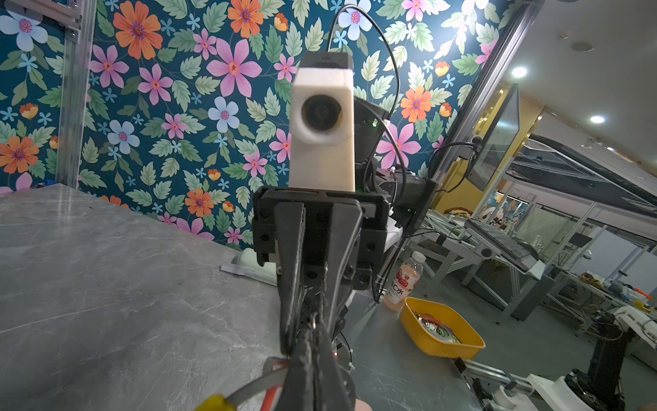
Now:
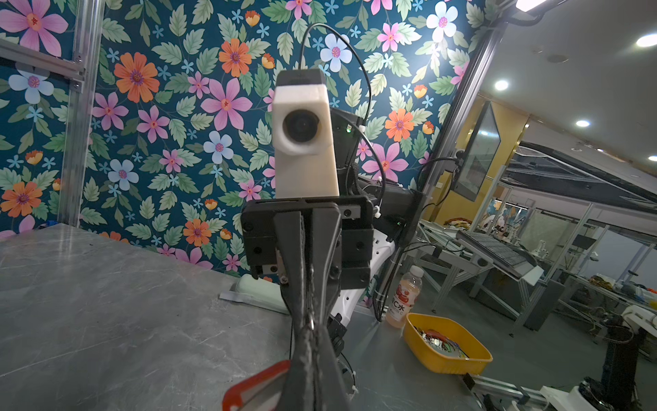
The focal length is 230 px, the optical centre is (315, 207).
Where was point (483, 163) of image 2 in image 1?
[498, 153]
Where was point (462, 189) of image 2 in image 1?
[475, 178]
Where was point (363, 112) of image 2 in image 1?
[379, 87]
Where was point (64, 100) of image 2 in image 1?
[59, 51]
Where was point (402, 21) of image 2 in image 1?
out of view
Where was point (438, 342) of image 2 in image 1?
[433, 327]
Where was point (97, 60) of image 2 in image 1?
[95, 6]
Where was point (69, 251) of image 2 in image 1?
[69, 213]
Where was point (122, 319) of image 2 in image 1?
[123, 284]
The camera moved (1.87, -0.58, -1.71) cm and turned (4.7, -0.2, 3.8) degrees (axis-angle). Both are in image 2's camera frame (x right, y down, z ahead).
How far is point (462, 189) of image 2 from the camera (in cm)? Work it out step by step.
In image 1: (475, 178)
Lens distortion: small
With the camera's turn undone = (475, 178) rotated by (-4.7, 0.2, -3.8) degrees = (473, 186)
Disparity in x = 473 − 462 = 11 px
Pixels from centre = 473 − 315 = 158 px
Depth = (focal length × move right − pixels from centre × move ahead) / disparity = (230 × 1.87 − 158 × (-1.71)) / 11 = (430.1 − (-270.18)) / 11 = 700.28 / 11 = 63.7 cm
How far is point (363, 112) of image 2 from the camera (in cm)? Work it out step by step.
In image 1: (379, 87)
Lens distortion: small, but non-square pixels can throw off triangulation
Estimated depth ≈ 68.2 cm
